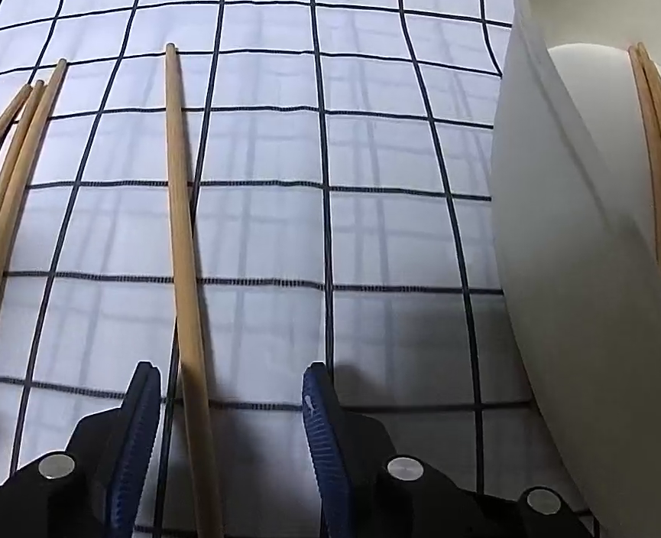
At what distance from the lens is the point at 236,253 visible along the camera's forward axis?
5.90 inches

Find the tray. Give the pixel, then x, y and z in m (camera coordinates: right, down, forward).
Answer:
(579,285), at (0.054, 0.003, 0.091)

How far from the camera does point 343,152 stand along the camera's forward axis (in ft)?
0.57

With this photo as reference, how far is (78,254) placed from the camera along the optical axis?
0.14m

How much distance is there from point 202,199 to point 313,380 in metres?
0.08

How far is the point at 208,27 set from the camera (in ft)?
0.66

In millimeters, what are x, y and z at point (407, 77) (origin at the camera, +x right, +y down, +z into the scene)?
(38, -85, 200)

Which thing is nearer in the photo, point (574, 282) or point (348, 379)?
point (574, 282)

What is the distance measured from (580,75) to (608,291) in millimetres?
153

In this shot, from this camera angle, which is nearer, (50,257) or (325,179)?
(50,257)

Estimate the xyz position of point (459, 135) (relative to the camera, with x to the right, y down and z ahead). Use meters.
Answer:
(0.056, -0.055, 0.187)

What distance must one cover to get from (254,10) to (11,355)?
192 mm

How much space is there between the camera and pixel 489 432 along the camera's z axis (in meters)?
0.13

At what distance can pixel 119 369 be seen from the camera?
0.419 feet

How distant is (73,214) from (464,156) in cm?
15.2

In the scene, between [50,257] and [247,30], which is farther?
[247,30]

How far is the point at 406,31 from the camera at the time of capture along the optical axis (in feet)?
0.71

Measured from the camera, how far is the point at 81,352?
0.420ft
